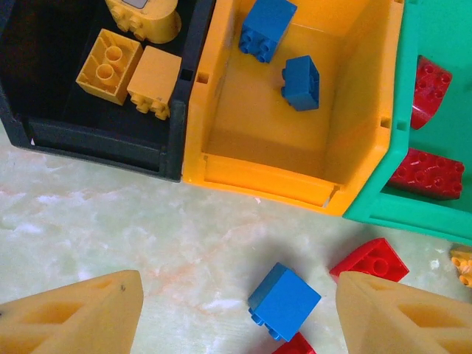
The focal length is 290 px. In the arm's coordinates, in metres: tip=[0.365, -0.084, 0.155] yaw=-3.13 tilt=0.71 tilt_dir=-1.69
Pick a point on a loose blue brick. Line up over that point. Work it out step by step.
Loose blue brick: at (284, 301)
Where the gripper would land: (220, 247)
Gap right in the picture ~ 0.044 m
Gap up in the picture ~ -0.035 m
Picture right, in the arm's axes = (cos(yaw), sin(yaw)) = (cos(-3.13), sin(-3.13)) = (-1.000, -0.012)
Picture up, in the arm's axes = (-sin(yaw), cos(yaw)) = (0.012, -1.000)
Move = gap right * picture right + gap up * picture up = 0.044 * (-1.000, -0.012) + (-0.035) * (0.012, -1.000) = (-0.044, 0.034) m
New position = tip + move = (0.365, -0.084) + (-0.044, 0.034) = (0.321, -0.050) m
Length of the move = sqrt((-0.044)**2 + 0.034**2) = 0.056 m
Lined up before the move (within 0.02 m)? 0.056 >= 0.02, so no
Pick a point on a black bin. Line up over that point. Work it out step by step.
Black bin: at (96, 140)
Where the gripper would land: (220, 247)
Gap right in the picture ~ -0.088 m
Gap up in the picture ~ 0.071 m
Picture right, in the arm's axes = (cos(yaw), sin(yaw)) = (cos(-3.13), sin(-3.13)) = (-1.000, -0.012)
Picture up, in the arm's axes = (-sin(yaw), cos(yaw)) = (0.012, -1.000)
Move = gap right * picture right + gap up * picture up = -0.088 * (-1.000, -0.012) + 0.071 * (0.012, -1.000) = (0.089, -0.070) m
New position = tip + move = (0.365, -0.084) + (0.089, -0.070) = (0.454, -0.154) m
Length of the move = sqrt(0.089**2 + (-0.070)**2) = 0.113 m
Lined up before the move (within 0.02 m)? 0.113 >= 0.02, so no
